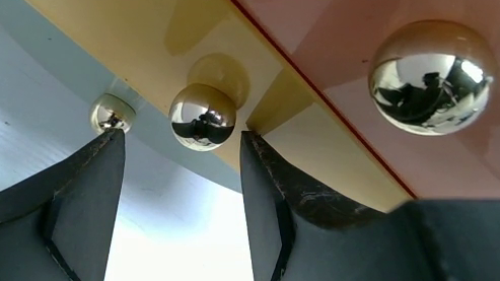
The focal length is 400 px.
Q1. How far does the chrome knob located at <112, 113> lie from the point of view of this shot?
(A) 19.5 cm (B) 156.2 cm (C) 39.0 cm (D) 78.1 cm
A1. A

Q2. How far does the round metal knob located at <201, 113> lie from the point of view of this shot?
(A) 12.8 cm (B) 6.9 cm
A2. A

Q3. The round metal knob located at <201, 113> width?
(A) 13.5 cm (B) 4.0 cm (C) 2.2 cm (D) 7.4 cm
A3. C

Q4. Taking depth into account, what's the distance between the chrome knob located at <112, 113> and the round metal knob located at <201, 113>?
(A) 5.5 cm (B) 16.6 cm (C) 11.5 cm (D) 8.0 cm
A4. D

